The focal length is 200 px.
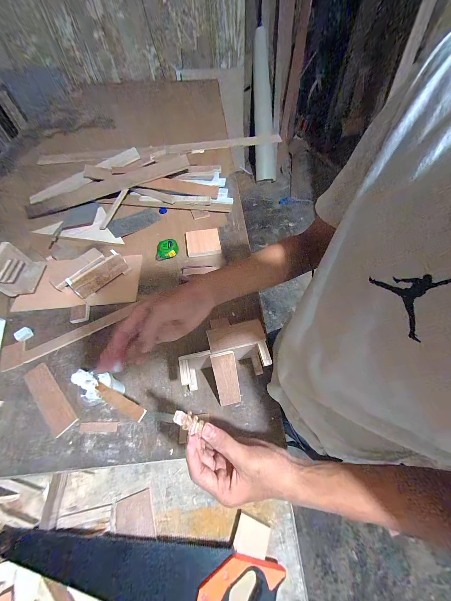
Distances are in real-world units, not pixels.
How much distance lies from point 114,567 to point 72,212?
42.63 inches

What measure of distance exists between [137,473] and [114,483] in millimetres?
50

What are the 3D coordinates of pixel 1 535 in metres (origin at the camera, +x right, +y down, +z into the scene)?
(-0.435, 0.457, 0.397)

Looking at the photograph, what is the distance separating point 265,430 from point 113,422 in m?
0.34

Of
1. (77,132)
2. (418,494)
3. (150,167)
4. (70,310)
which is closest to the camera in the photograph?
(418,494)

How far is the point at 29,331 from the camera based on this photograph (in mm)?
566

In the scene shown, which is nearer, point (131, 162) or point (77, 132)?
point (131, 162)

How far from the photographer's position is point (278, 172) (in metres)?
2.21

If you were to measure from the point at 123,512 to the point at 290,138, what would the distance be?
9.644ft

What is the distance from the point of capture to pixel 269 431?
1.498 feet

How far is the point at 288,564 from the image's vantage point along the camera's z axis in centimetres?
39.1

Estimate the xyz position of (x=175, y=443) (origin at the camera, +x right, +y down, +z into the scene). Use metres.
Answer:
(-0.110, 0.311, 0.445)

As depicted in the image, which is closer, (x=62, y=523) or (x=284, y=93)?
(x=62, y=523)

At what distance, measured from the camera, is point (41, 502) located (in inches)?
16.92

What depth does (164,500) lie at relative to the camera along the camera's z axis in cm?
43.4

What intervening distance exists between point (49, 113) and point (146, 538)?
1702 mm

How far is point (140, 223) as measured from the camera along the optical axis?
0.80 m

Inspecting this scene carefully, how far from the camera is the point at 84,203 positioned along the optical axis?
0.85m

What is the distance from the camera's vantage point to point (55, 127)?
110.4 cm

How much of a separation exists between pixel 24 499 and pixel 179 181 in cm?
104.0

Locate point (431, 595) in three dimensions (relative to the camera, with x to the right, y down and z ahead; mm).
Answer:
(909, 1304, 902)

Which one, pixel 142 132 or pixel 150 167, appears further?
pixel 142 132

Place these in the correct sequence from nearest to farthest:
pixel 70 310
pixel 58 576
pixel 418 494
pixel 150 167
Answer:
pixel 418 494, pixel 58 576, pixel 70 310, pixel 150 167
